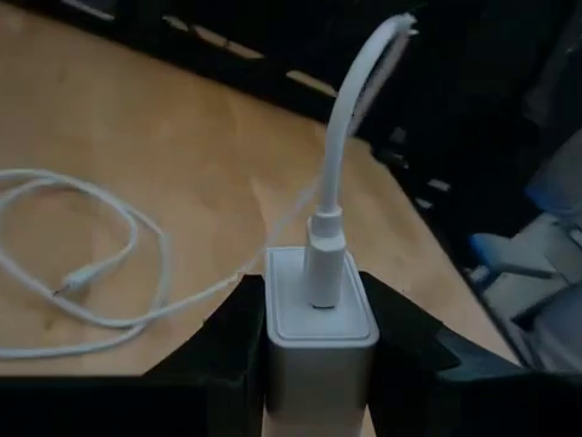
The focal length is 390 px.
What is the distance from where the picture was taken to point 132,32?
43.5 centimetres

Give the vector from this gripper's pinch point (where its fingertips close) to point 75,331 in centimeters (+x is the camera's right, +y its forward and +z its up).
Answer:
(-10.6, 6.9, -3.4)

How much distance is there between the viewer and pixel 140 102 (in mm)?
355

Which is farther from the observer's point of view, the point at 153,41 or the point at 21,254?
the point at 153,41

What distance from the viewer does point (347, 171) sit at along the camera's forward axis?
0.49m

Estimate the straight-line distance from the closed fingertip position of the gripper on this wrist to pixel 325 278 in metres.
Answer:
0.03

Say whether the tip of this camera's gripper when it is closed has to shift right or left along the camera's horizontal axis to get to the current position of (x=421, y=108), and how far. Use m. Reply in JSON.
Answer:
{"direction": "right", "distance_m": 0.192}

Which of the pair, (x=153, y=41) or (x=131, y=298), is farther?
(x=153, y=41)

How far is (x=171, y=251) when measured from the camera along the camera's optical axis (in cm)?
24.6

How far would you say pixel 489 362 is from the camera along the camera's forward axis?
0.06m

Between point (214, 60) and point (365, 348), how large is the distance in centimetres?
47.7

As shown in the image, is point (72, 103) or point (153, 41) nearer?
point (72, 103)

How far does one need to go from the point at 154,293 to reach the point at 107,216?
0.198 ft

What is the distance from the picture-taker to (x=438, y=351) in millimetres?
65

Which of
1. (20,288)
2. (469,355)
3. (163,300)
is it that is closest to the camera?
(469,355)

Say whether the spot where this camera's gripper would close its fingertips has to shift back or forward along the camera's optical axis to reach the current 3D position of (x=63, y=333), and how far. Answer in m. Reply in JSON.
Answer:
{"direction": "forward", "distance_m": 0.066}

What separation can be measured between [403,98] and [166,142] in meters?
0.39

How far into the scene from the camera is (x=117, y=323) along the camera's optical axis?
0.19m

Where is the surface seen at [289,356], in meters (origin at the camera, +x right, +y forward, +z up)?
(0.000, 0.078, -0.027)

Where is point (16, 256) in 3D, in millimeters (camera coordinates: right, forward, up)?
(-138, 189, -19)

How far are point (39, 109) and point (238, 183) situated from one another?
0.16 metres

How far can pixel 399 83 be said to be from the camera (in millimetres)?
570

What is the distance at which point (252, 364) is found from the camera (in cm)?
6.4

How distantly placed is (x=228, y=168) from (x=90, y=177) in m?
0.12

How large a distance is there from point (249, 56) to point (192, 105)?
0.16 m

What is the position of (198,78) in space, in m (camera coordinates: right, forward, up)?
(-0.113, 0.473, 0.170)

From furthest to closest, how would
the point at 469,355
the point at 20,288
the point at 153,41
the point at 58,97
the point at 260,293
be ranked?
the point at 153,41 → the point at 58,97 → the point at 20,288 → the point at 260,293 → the point at 469,355
